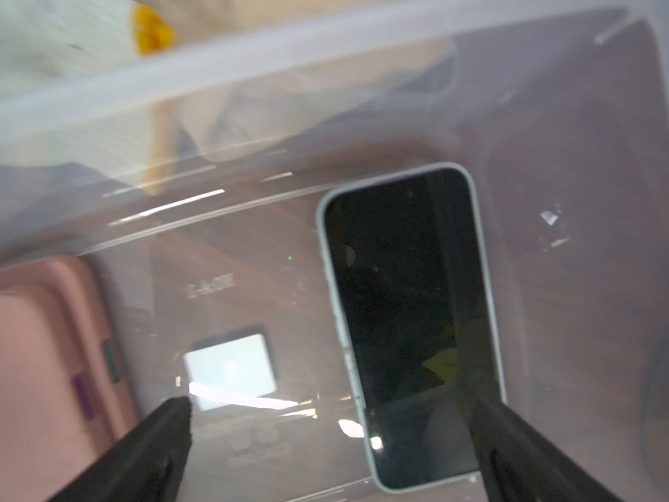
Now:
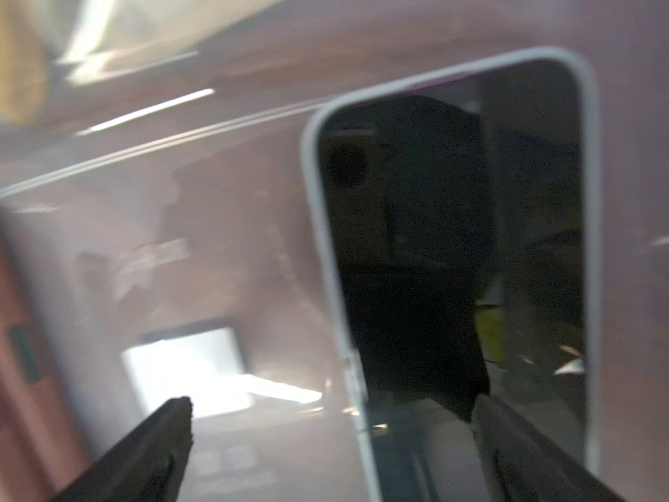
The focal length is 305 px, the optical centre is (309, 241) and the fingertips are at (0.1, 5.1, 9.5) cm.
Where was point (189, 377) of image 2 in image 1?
[230, 371]
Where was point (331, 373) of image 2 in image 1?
[330, 365]
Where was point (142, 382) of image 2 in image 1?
[195, 377]
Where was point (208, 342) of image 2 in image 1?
[245, 345]
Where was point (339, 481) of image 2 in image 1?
[341, 451]
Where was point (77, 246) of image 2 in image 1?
[154, 280]
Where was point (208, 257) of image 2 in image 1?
[248, 286]
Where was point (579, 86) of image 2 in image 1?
[468, 183]
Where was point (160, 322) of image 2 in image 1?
[210, 332]
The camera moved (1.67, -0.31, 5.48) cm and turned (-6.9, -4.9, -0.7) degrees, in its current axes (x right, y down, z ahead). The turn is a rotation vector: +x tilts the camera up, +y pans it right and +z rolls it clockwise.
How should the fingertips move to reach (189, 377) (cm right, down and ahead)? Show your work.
Match in image 1: (230, 371)
Lens distortion: small
With the camera's turn undone = (230, 371) rotated by (6.9, 4.9, 0.7) degrees = (259, 327)
Parallax in x = 259 - 189 = 70 px
Pixels from centre = 259 - 309 = -50 px
Depth = (focal length × move right - pixels from centre × move ahead) / parallax = (305 × 1.67 - (-50) × 5.48) / 70 = (509.35 - (-274)) / 70 = 783.35 / 70 = 11.2 cm
Right of the camera ≈ -4.4 cm
Down from the camera ≈ 4.7 cm
From the fingertips = (right, down, depth) - fingertips = (-4.4, 4.7, 11.2) - (0.1, 5.1, 9.5) = (-4.5, -0.4, 1.7) cm
Is that point where the fingertips would close? no
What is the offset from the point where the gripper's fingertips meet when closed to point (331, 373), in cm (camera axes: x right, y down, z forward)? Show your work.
Match in image 1: (330, 365)
Lens distortion: small
With the camera's turn undone = (330, 365) rotated by (6.9, 4.9, 0.7) degrees = (354, 325)
Parallax in y = 325 - 373 = -48 px
Pixels from centre = 325 - 241 = 84 px
Depth = (focal length × move down - pixels from centre × move ahead) / parallax = (305 × (-0.31) - 84 × 5.48) / (-48) = (-94.55 - 460.32) / (-48) = -554.87 / (-48) = 11.6 cm
Right of the camera ≈ 0.8 cm
Down from the camera ≈ 4.6 cm
From the fingertips = (right, down, depth) - fingertips = (0.8, 4.6, 11.6) - (0.1, 5.1, 9.5) = (0.7, -0.5, 2.1) cm
Is that point where the fingertips would close? no
